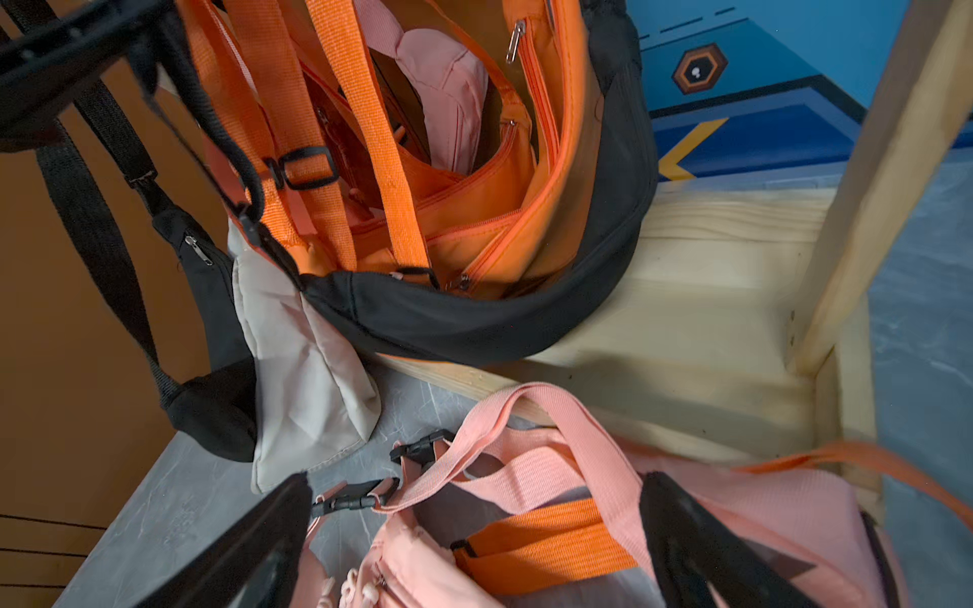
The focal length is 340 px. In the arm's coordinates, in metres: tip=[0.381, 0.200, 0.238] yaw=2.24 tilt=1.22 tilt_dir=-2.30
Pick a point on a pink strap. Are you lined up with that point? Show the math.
Pink strap: pixel (609, 476)
Spot straight below the gripper: (600, 569)
Error right in the picture ~ 0.023 m
Error up in the picture ~ 0.040 m
Picture right, in the arm's axes = (cos(yaw), sin(yaw)) = (cos(2.24), sin(2.24)) = (-0.620, 0.784)
Picture up, in the arm's axes = (-sin(yaw), cos(yaw)) = (-0.784, -0.620)
Move = error right * picture right + error up * picture up = 0.023 * (-0.620, 0.784) + 0.040 * (-0.784, -0.620) = (-0.046, -0.007) m
Goal = tip + move = (0.381, 0.200) + (-0.046, -0.007) = (0.335, 0.193) m
Length of the move = sqrt((-0.046)**2 + (-0.007)**2) = 0.047 m
Lined up (within 0.02 m)? 0.047 >= 0.02, so no
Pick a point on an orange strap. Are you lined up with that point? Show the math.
Orange strap: pixel (326, 20)
Spot straight below the gripper: (600, 569)
Error right in the picture ~ -0.046 m
Error up in the picture ~ 0.188 m
Picture right, in the arm's axes = (cos(yaw), sin(yaw)) = (cos(2.24), sin(2.24)) = (-0.620, 0.784)
Picture up, in the arm's axes = (-sin(yaw), cos(yaw)) = (-0.784, -0.620)
Move = error right * picture right + error up * picture up = -0.046 * (-0.620, 0.784) + 0.188 * (-0.784, -0.620) = (-0.119, -0.153) m
Goal = tip + move = (0.381, 0.200) + (-0.119, -0.153) = (0.262, 0.047) m
Length of the move = sqrt((-0.119)**2 + (-0.153)**2) = 0.194 m
Lined up (within 0.02 m)? 0.194 >= 0.02, so no
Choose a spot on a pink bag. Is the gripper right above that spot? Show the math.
Pink bag: pixel (788, 507)
Spot straight below the gripper: (600, 569)
Error right in the picture ~ 0.103 m
Error up in the picture ~ 0.014 m
Picture right, in the arm's axes = (cos(yaw), sin(yaw)) = (cos(2.24), sin(2.24)) = (-0.620, 0.784)
Picture up, in the arm's axes = (-sin(yaw), cos(yaw)) = (-0.784, -0.620)
Move = error right * picture right + error up * picture up = 0.103 * (-0.620, 0.784) + 0.014 * (-0.784, -0.620) = (-0.075, 0.072) m
Goal = tip + move = (0.381, 0.200) + (-0.075, 0.072) = (0.306, 0.272) m
Length of the move = sqrt((-0.075)**2 + 0.072**2) = 0.104 m
Lined up (within 0.02 m)? 0.104 >= 0.02, so no
